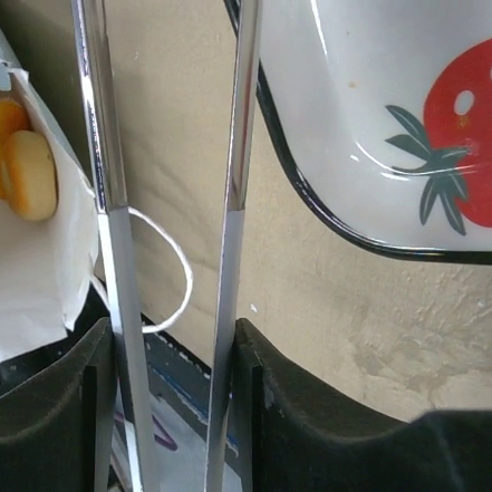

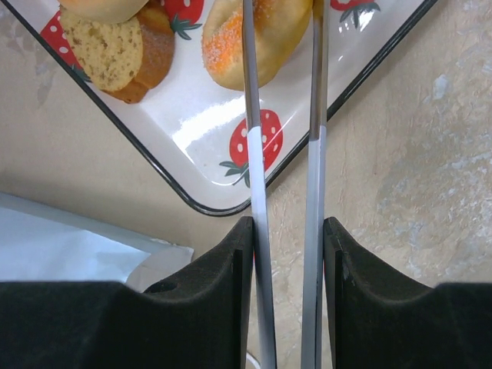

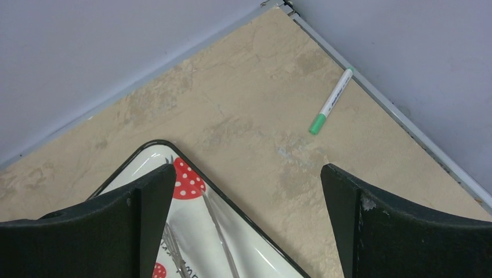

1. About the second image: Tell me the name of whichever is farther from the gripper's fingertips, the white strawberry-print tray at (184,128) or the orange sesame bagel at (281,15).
The white strawberry-print tray
